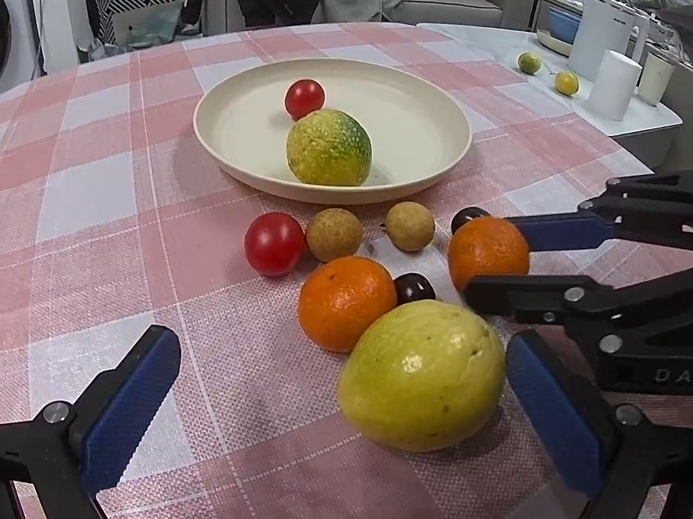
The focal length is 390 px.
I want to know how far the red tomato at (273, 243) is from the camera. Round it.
around 21 cm
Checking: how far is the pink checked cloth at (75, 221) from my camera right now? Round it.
around 24 cm
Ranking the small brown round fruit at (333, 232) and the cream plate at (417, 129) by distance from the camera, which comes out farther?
the cream plate
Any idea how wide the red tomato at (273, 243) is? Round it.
around 3 cm
